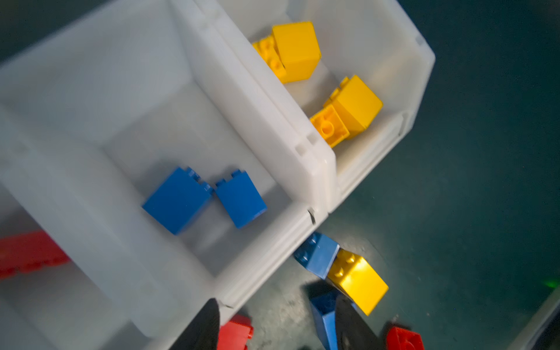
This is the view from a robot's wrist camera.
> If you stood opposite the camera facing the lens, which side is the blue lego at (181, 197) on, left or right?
right
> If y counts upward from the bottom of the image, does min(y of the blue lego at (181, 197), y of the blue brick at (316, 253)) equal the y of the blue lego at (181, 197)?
no
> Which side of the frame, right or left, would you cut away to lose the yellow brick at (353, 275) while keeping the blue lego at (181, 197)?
right
